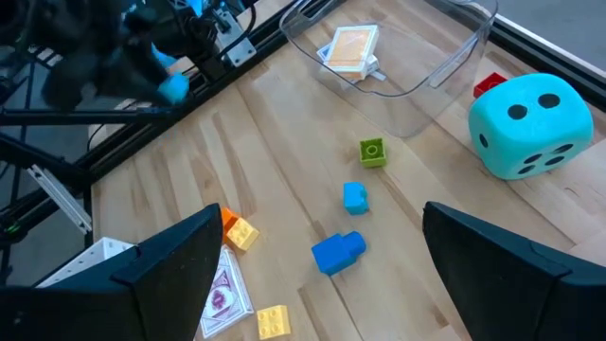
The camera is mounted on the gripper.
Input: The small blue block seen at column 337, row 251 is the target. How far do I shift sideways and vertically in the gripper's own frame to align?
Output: Move the gripper 3.0 cm to the right and 15.4 cm down.
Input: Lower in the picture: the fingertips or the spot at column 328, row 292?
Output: The spot at column 328, row 292 is lower in the picture.
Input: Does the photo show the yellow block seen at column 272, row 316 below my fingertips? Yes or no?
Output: Yes.
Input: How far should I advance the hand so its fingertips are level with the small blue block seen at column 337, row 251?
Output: Roughly 19.8 cm.
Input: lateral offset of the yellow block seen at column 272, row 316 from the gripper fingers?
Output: Maybe 4.5 cm to the left.
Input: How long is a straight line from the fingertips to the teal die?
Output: 27.5 cm.
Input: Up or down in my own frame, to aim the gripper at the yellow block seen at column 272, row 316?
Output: For pointing at the yellow block seen at column 272, row 316, the required vertical shift in gripper coordinates is down.
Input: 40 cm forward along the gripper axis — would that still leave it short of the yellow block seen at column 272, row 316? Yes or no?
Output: No
